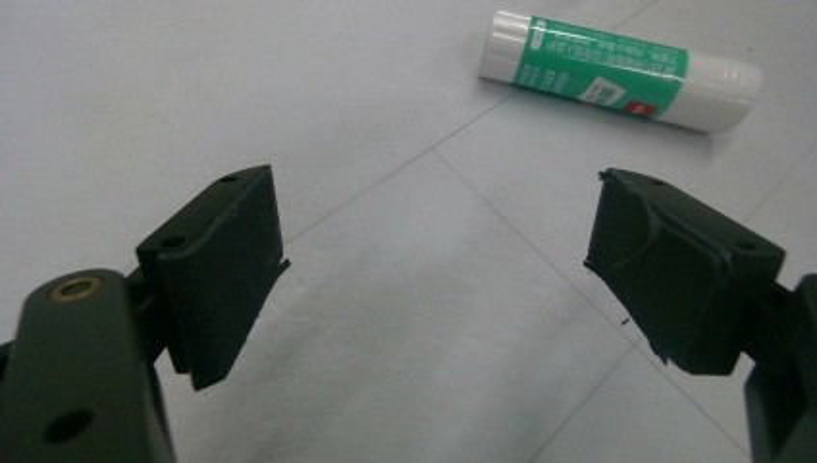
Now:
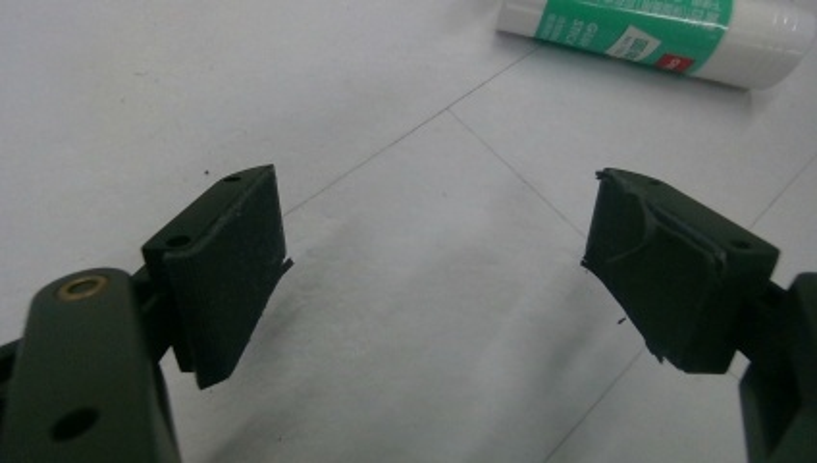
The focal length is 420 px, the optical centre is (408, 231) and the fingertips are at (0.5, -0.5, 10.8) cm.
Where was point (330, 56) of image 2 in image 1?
[325, 100]
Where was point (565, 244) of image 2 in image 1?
[537, 275]
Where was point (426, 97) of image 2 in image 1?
[413, 138]
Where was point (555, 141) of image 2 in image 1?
[531, 180]
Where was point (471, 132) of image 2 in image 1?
[453, 170]
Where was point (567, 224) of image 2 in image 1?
[539, 257]
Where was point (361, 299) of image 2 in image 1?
[348, 326]
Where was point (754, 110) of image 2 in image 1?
[715, 151]
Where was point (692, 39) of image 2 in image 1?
[654, 89]
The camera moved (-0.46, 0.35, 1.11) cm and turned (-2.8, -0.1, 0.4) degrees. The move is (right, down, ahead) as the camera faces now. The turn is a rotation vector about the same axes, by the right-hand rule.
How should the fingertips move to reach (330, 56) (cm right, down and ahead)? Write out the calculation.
In image 1: (325, 100)
Lens distortion: small
Without the rotation = (325, 100) rotated by (2.8, 0.1, -0.4) degrees = (323, 78)
Disparity in y = 78 − 56 = 22 px
Pixels from centre = 78 − 231 = -153 px
Depth = (focal length × move down − pixels from centre × move ahead) / disparity = (420 × 0.35 − (-153) × 1.11) / 22 = (147 − (-169.83)) / 22 = 316.83 / 22 = 14.4 cm
Right of the camera = (x − centre x) × depth / focal length = (330 − 408) × 14.4 / 420 = -2.7 cm
Down from the camera = (y − centre y) × depth / focal length = (56 − 231) × 14.4 / 420 = -6.0 cm
Offset = (right, down, depth) − fingertips = (-2.7, -6.0, 14.4) − (0.5, -0.5, 10.8) = (-3.2, -5.5, 3.6) cm
Between the fingers? no
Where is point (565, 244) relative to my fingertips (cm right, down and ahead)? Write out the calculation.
In image 1: (537, 275)
Lens distortion: small
Without the rotation = (537, 275) rotated by (2.8, 0.1, -0.4) degrees = (538, 253)
Disparity in x = 538 − 565 = -27 px
Pixels from centre = 538 − 408 = 130 px
Depth = (focal length × move right − pixels from centre × move ahead) / disparity = (420 × (-0.46) − 130 × 1.11) / (-27) = (-193.2 − 144.3) / (-27) = -337.5 / (-27) = 12.5 cm
Right of the camera = (x − centre x) × depth / focal length = (565 − 408) × 12.5 / 420 = 4.7 cm
Down from the camera = (y − centre y) × depth / focal length = (244 − 231) × 12.5 / 420 = 0.4 cm
Offset = (right, down, depth) − fingertips = (4.7, 0.4, 12.5) − (0.5, -0.5, 10.8) = (4.2, 0.9, 1.7) cm
Between the fingers? maybe
